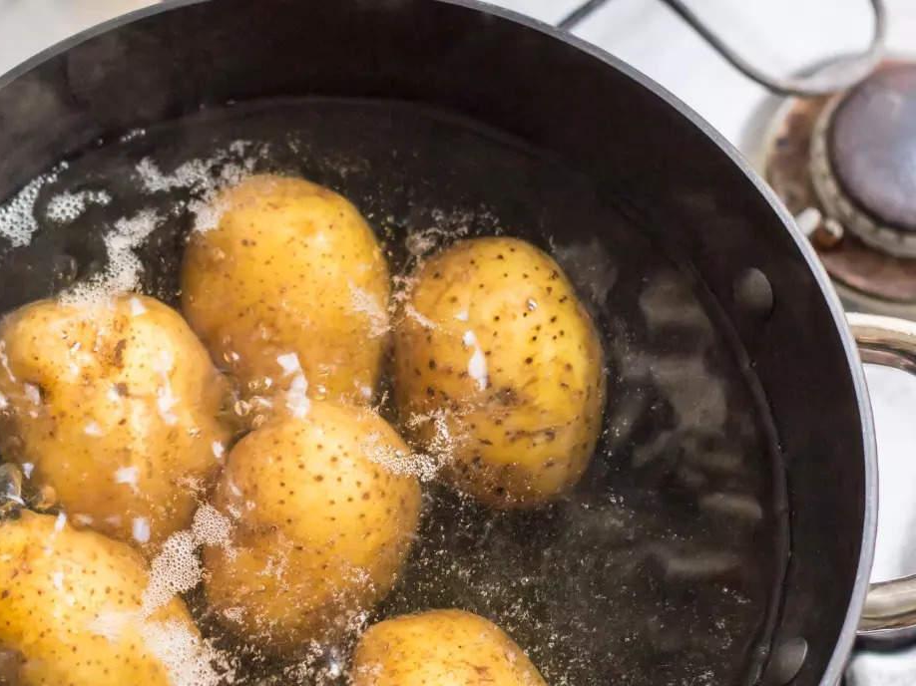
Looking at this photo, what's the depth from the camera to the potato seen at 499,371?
40.2 centimeters

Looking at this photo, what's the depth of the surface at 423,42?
41.4 centimeters

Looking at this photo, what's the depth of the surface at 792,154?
46.9 centimeters

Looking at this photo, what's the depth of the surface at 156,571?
39.9 centimeters

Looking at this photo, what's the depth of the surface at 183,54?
41.2 centimeters

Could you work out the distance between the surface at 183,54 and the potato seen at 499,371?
11.1 centimeters

